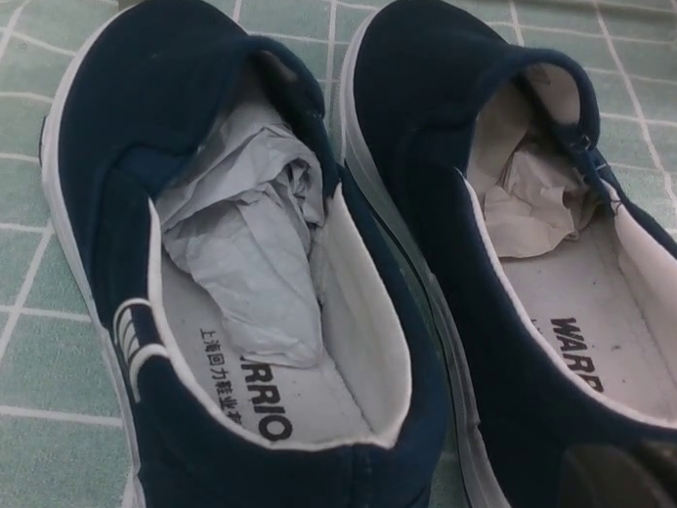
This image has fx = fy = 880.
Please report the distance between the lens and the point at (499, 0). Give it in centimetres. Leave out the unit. 49.1
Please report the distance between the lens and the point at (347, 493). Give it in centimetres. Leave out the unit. 16.2
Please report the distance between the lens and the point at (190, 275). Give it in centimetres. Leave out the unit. 26.2
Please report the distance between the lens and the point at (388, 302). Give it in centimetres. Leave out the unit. 21.5
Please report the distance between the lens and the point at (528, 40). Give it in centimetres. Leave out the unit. 46.1
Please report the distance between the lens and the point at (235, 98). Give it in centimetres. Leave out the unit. 25.8
